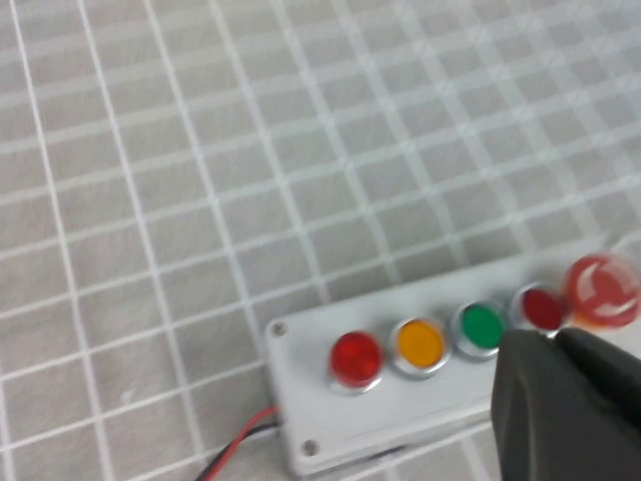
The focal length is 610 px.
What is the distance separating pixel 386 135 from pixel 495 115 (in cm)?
8.5

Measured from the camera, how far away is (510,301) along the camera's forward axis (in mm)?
351

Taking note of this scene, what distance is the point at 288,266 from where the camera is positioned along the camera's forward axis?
15.66 inches

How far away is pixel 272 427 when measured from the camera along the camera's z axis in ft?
1.156

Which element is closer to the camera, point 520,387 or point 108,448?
point 520,387

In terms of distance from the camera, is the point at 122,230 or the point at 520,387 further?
the point at 122,230

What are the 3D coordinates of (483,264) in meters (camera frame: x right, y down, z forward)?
(0.105, 0.011, 0.399)

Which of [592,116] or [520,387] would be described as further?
[592,116]

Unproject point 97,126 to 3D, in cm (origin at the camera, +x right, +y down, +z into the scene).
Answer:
(-16.0, -8.5, 43.7)

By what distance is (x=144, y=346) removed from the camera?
0.370 meters

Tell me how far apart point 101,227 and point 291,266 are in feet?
0.420

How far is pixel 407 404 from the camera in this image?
320 millimetres

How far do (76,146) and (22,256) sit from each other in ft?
0.282

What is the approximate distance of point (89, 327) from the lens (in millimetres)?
373

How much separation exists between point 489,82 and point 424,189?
0.114m

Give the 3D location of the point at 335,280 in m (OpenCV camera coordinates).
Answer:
(0.008, 0.022, 0.392)

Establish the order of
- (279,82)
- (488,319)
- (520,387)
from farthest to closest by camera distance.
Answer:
(279,82) > (488,319) > (520,387)

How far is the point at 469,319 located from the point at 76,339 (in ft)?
0.760

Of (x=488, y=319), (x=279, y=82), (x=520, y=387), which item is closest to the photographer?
(x=520, y=387)

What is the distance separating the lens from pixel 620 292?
346mm

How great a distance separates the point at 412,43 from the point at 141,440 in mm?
353

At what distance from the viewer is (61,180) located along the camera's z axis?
1.363ft

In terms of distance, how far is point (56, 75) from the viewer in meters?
0.455
